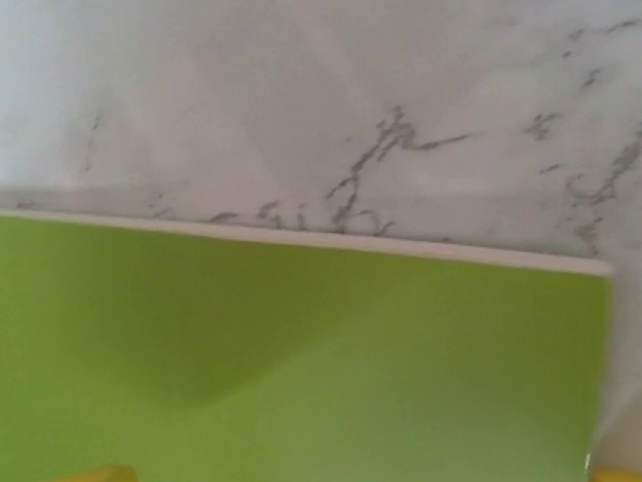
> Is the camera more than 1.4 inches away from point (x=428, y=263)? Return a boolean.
True
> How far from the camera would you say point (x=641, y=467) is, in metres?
Roughly 0.085 metres from the viewpoint.
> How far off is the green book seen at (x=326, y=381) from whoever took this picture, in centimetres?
Roughly 9.8 centimetres from the viewpoint.
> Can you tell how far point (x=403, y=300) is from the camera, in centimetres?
Estimated at 8.9 centimetres.
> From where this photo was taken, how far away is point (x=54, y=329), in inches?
Around 4.6 inches.
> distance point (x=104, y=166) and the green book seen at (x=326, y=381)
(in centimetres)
Around 5.2 centimetres, point to point.
